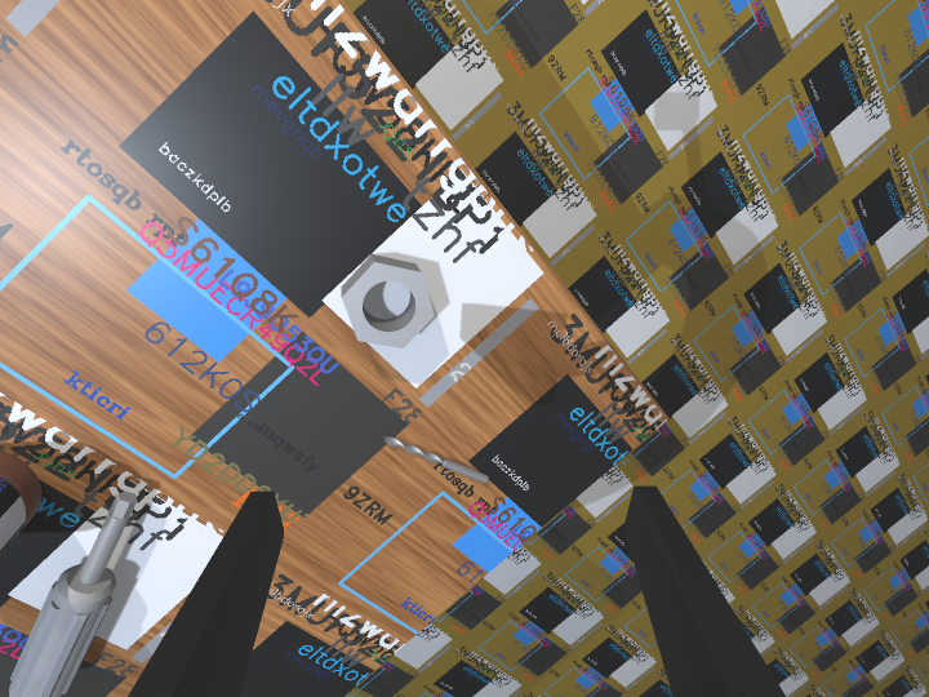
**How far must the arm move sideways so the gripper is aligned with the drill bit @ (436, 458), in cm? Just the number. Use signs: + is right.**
-1.1

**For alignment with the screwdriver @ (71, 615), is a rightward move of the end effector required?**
nope

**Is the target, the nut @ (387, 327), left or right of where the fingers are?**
left

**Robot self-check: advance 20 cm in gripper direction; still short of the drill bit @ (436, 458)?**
nope

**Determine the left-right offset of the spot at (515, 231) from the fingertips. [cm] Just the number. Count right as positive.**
3.2

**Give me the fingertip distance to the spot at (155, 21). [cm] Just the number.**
21.8

